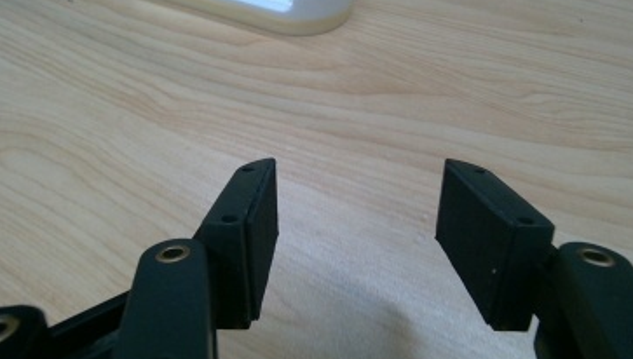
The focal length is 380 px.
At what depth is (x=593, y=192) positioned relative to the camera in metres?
0.153

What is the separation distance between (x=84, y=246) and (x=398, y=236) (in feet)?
0.376

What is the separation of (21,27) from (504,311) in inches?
11.38

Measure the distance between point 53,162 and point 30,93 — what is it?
55mm

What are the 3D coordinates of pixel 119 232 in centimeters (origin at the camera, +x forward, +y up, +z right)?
(14.2, -2.0, -7.3)

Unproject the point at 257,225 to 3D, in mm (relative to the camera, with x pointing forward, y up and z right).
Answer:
(80, -10, -12)

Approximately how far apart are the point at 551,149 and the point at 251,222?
0.504 ft

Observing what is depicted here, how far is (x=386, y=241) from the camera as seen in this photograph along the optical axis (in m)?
0.140

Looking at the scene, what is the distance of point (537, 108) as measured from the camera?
0.608 ft

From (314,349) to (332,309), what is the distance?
0.045 feet

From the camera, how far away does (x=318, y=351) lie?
11.7 centimetres

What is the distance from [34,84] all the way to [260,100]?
117 mm

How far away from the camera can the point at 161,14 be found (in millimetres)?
239

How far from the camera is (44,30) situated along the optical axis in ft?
0.744

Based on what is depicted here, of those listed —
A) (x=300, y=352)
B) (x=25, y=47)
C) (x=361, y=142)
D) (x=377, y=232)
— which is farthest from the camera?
(x=25, y=47)

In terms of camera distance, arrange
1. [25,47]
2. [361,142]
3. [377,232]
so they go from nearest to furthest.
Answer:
1. [377,232]
2. [361,142]
3. [25,47]

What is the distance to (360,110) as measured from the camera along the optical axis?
184 mm

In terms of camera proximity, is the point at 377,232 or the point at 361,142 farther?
the point at 361,142

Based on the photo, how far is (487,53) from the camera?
0.215 metres

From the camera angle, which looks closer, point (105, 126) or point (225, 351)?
point (225, 351)

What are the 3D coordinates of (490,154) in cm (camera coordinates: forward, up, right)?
(16.6, 1.1, 7.8)

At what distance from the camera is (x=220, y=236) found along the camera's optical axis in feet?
0.239
